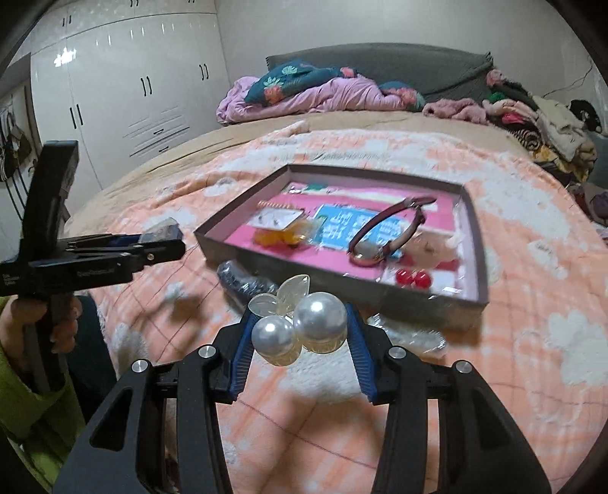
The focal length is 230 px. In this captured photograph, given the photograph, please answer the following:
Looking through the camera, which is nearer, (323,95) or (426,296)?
(426,296)

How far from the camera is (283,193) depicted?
38.6 cm

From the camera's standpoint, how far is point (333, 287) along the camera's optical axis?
0.623ft

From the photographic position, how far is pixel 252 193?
33.8 cm

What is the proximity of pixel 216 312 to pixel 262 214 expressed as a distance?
0.133 metres

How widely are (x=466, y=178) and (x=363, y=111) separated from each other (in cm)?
109.8

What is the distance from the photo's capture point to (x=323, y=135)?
707mm

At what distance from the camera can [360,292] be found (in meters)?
0.177

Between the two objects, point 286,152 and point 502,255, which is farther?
point 286,152

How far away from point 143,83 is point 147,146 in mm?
691

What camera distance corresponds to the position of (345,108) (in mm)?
1284

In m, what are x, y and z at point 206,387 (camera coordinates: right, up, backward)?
(-0.030, -0.044, -0.060)

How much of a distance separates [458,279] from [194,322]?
27.0 cm

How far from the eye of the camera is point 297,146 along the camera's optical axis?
626 millimetres

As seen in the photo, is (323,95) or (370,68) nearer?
(323,95)

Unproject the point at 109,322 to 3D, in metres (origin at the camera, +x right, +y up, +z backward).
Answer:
(-0.265, -0.101, -0.228)

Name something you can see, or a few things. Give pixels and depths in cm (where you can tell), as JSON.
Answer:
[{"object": "clear bag", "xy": [243, 283]}, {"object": "red-strapped watch", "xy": [384, 232], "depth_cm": 26.4}]

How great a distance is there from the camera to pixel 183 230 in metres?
0.335
